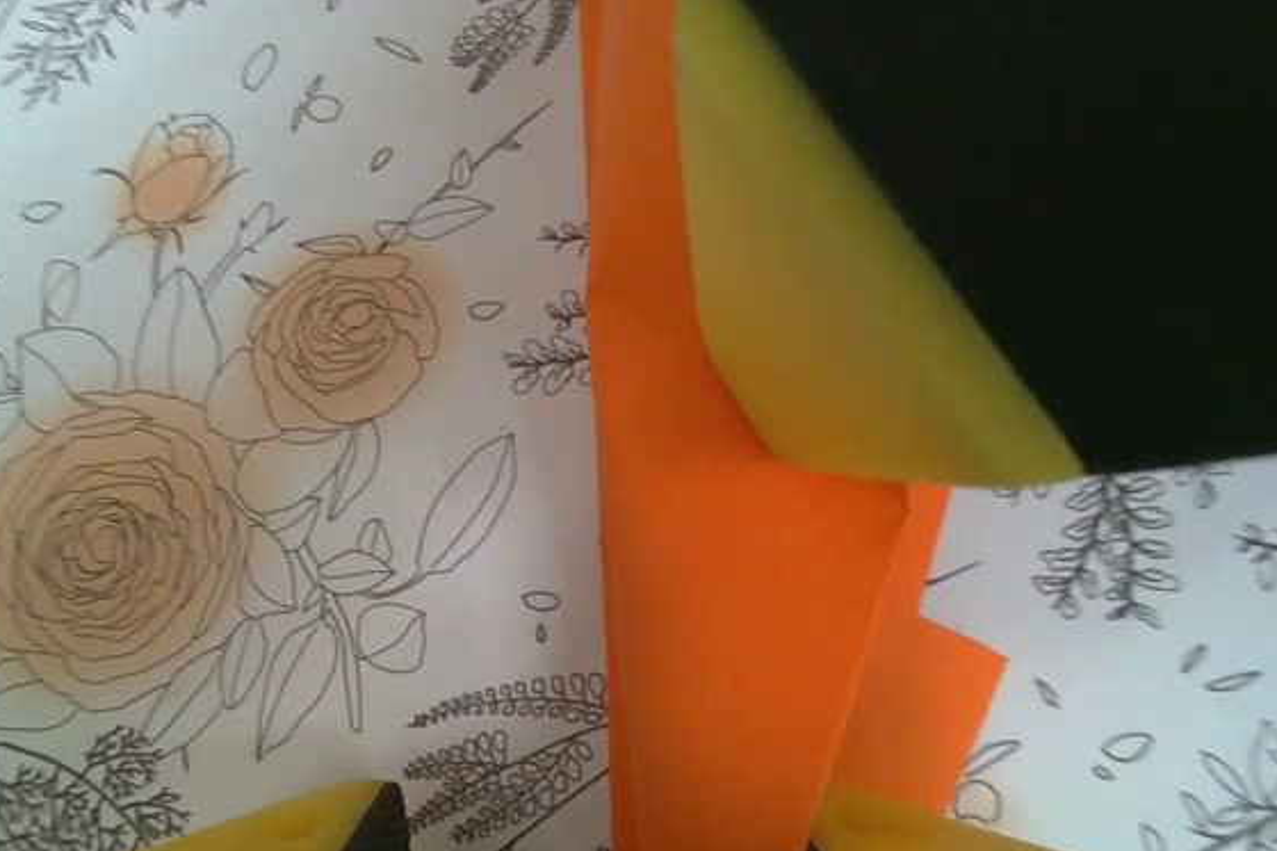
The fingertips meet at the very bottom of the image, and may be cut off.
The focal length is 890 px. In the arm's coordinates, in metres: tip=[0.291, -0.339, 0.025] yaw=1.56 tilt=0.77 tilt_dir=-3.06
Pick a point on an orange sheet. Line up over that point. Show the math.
Orange sheet: at (760, 571)
Where the gripper would land: (585, 813)
Offset right in the picture ≈ 0.018 m
Offset up in the picture ≈ 0.021 m
Picture right, in the arm's axes = (cos(yaw), sin(yaw)) = (cos(1.56), sin(1.56)) = (0.011, 1.000)
Picture up, in the arm's axes = (-sin(yaw), cos(yaw)) = (-1.000, 0.011)
Move = offset right · picture right + offset up · picture up = 0.018 · (0.011, 1.000) + 0.021 · (-1.000, 0.011) = (-0.021, 0.018) m
Target = tip + move = (0.291, -0.339) + (-0.021, 0.018) = (0.270, -0.321) m
Distance to move = √((-0.021)² + 0.018²) = 0.028 m
Lined up before the move (within 0.02 m)? 0.028 ≥ 0.02, so no
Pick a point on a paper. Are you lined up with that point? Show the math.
Paper: at (213, 427)
Where the gripper would land: (585, 813)
Offset right in the picture ≈ -0.050 m
Offset up in the picture ≈ 0.050 m
Picture right, in the arm's axes = (cos(yaw), sin(yaw)) = (cos(1.56), sin(1.56)) = (0.011, 1.000)
Picture up, in the arm's axes = (-sin(yaw), cos(yaw)) = (-1.000, 0.011)
Move = offset right · picture right + offset up · picture up = -0.050 · (0.011, 1.000) + 0.050 · (-1.000, 0.011) = (-0.051, -0.049) m
Target = tip + move = (0.291, -0.339) + (-0.051, -0.049) = (0.240, -0.388) m
Distance to move = √((-0.051)² + (-0.049)²) = 0.071 m
Lined up (within 0.02 m)? 0.071 ≥ 0.02, so no
